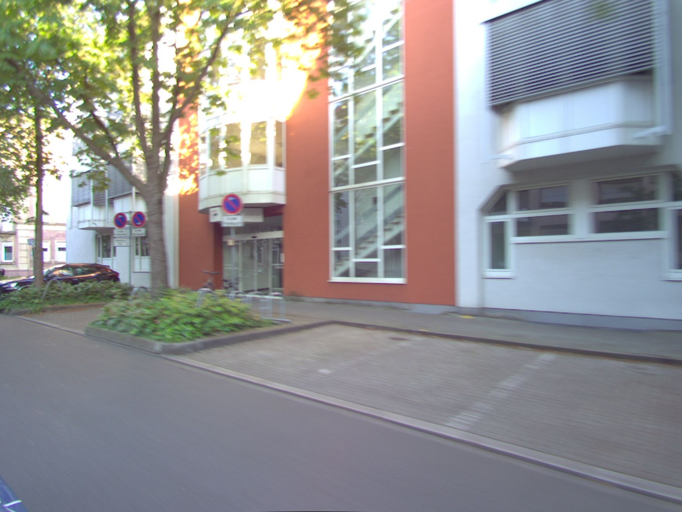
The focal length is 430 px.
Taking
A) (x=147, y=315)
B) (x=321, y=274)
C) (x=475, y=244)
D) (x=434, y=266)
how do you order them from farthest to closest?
(x=321, y=274)
(x=434, y=266)
(x=475, y=244)
(x=147, y=315)

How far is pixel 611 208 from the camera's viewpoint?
29.8 ft

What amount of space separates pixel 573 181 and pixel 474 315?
142 inches

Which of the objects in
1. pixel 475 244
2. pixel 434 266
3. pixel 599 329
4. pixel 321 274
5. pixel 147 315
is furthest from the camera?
pixel 321 274

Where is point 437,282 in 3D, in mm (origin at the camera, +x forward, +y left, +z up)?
(11357, -2510, -668)

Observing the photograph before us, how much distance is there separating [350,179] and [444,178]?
397 cm

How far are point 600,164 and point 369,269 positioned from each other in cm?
738

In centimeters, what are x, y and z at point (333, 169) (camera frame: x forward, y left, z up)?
(1377, 25, 271)

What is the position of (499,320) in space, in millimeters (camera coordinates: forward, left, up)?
(10015, -3621, -1431)

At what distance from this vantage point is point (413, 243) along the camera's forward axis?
11782 mm

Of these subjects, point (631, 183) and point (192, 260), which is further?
point (192, 260)

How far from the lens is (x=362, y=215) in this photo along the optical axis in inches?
590

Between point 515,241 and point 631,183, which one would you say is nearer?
point 631,183

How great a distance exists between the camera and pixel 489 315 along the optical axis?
10529mm

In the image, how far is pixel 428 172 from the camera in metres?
11.5

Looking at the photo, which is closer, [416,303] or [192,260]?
[416,303]

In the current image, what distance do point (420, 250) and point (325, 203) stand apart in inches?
144

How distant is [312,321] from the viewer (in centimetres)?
1000

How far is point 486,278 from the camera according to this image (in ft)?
34.7

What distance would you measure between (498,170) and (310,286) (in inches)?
267

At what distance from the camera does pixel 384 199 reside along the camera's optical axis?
1445 centimetres

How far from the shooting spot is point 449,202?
1114 centimetres

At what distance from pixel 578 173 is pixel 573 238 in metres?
1.33
